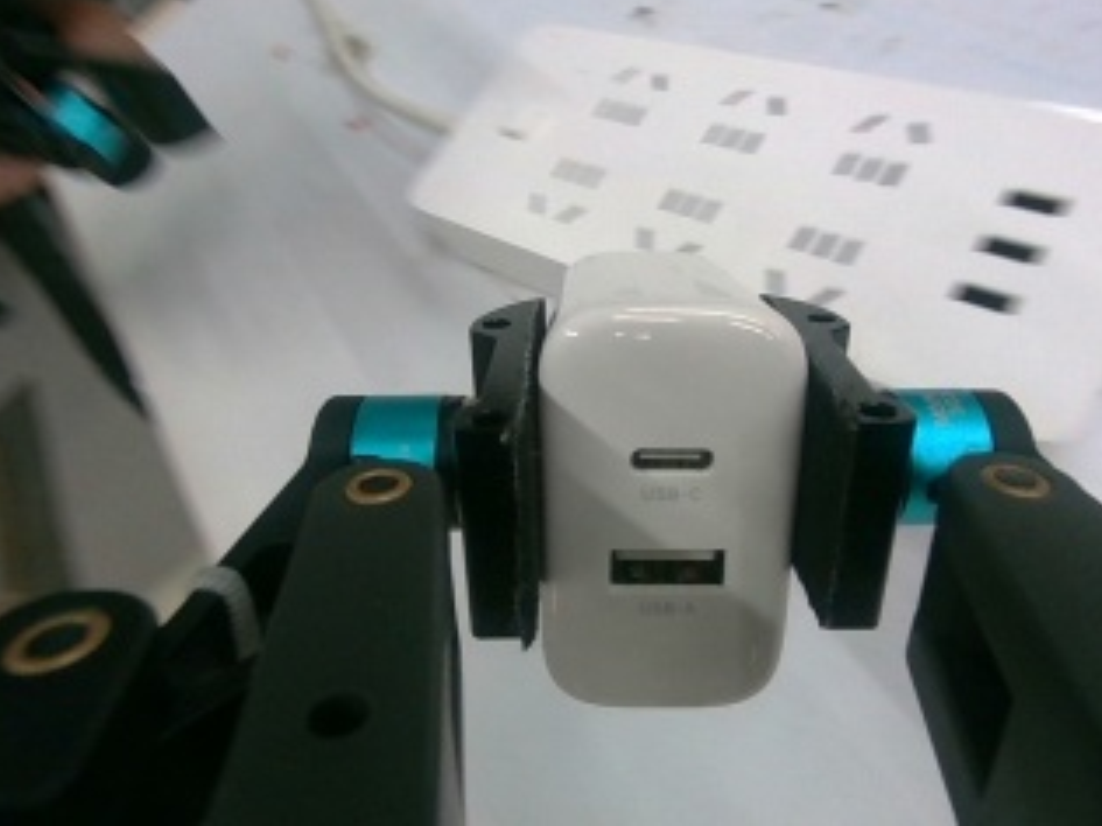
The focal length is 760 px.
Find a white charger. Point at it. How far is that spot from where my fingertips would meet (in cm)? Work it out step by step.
Where the fingertips would meet: pixel (649, 463), depth ~ 11.2 cm
White charger: pixel (669, 358), depth ~ 9.1 cm
Ahead = object depth - fingertip depth = 9.1 - 11.2 = -2.1 cm
Right of the fingertips ~ 0.1 cm
Down from the fingertips ~ -1.4 cm
Straight-line distance = sqrt(ahead**2 + right**2 + down**2) = sqrt((-2.1)**2 + 0.1**2 + (-1.4)**2) = 2.5 cm
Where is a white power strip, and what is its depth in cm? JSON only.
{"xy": [960, 215], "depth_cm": 18.3}
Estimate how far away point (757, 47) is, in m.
0.28
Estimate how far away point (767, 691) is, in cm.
18.4
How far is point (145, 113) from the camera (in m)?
0.20
